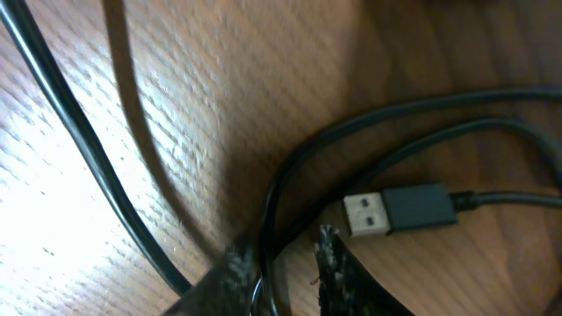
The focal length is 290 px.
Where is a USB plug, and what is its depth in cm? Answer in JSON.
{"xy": [399, 211], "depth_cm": 9.7}
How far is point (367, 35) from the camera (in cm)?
8.1
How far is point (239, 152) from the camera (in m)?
0.087
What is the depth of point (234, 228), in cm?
9.6
